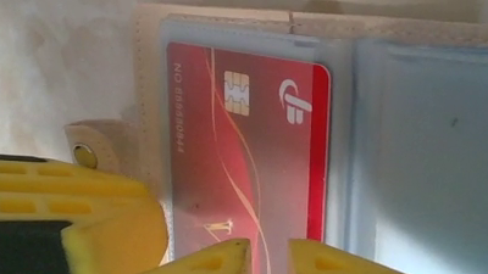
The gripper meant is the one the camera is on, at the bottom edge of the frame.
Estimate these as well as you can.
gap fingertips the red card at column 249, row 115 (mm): 40
